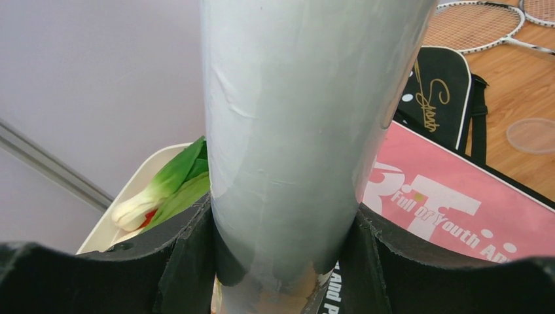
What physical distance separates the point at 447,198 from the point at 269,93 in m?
0.382

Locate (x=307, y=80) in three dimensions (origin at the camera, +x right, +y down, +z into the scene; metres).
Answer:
(0.005, -0.017, 0.061)

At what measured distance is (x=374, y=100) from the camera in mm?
69

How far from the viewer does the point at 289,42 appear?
5.7 cm

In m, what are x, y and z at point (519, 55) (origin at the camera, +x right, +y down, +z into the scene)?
(0.433, -0.190, 0.512)

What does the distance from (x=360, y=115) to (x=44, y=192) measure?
2.272 feet

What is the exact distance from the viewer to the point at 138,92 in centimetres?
58.6

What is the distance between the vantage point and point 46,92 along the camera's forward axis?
0.527m

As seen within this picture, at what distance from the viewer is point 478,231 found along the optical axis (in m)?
0.332

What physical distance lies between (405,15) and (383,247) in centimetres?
5.8

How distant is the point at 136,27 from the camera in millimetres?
520

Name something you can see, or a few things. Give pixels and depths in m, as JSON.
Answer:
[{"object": "tube", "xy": [294, 124], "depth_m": 0.068}]

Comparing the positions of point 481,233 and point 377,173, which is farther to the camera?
point 377,173

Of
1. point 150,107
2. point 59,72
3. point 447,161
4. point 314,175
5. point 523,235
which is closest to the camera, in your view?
point 314,175

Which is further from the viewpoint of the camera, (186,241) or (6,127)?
(6,127)

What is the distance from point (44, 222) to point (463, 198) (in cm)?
69.6

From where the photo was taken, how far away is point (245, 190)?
0.274 ft

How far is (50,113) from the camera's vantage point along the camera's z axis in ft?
1.799
